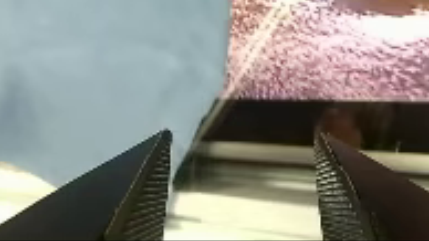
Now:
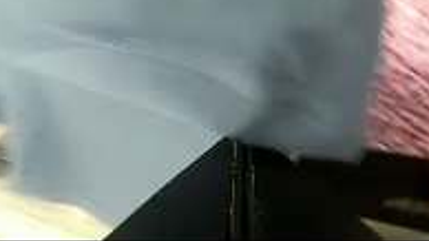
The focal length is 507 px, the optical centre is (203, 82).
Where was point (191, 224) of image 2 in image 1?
on the gripper
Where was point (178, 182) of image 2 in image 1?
on the gripper
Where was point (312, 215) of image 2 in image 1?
on the gripper
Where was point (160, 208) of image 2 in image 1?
on the gripper
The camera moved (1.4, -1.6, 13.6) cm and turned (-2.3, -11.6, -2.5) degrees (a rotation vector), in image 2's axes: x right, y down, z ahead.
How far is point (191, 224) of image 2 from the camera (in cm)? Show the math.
In image 1: it moves with the camera, so can't triangulate
Depth ≈ 10.7 cm
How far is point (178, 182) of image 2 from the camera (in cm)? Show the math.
In image 1: it moves with the camera, so can't triangulate
Depth ≈ 13.0 cm
